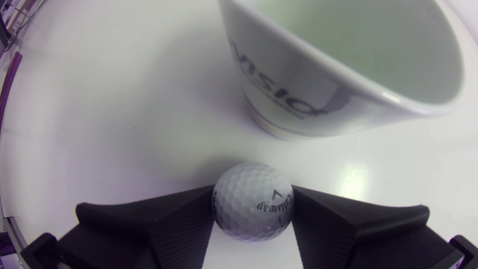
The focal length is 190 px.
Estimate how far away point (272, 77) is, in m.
0.038
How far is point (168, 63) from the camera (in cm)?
12.8
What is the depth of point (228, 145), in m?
0.121
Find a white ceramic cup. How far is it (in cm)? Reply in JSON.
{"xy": [312, 91], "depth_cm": 3.4}
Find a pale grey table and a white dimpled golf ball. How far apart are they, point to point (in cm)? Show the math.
Pale grey table: at (100, 123), depth: about 12.1 cm
White dimpled golf ball: at (252, 205), depth: about 10.0 cm
Offset in the image plane: about 13.8 cm
Depth offset = 12.1 - 10.0 = 2.1 cm
Straight-line distance = sqrt(offset in the image plane^2 + depth offset^2) = sqrt(13.8^2 + 2.1^2) = 14.0 cm
